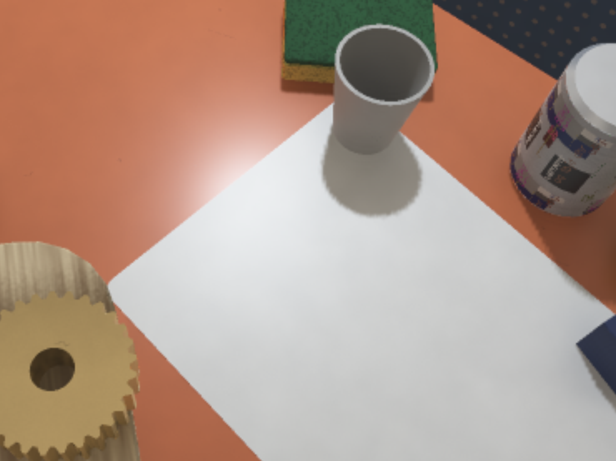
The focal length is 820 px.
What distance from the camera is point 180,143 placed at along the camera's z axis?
1.923ft

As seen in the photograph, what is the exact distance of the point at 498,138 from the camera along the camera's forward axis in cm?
62.2

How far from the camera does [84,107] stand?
1.935ft

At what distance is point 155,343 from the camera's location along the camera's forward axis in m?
0.52

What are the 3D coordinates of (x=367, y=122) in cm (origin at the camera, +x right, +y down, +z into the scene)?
(4.0, -7.3, 55.4)

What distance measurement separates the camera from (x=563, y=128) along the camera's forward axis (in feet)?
1.73

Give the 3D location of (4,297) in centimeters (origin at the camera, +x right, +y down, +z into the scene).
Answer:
(-10.0, 2.2, 26.3)

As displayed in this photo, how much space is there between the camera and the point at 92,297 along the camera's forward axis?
10.52 inches

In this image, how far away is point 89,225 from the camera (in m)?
0.55

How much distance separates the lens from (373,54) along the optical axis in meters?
0.58

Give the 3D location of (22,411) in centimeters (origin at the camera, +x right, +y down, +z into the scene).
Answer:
(-8.2, 5.2, 23.1)

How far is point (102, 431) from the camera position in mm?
239
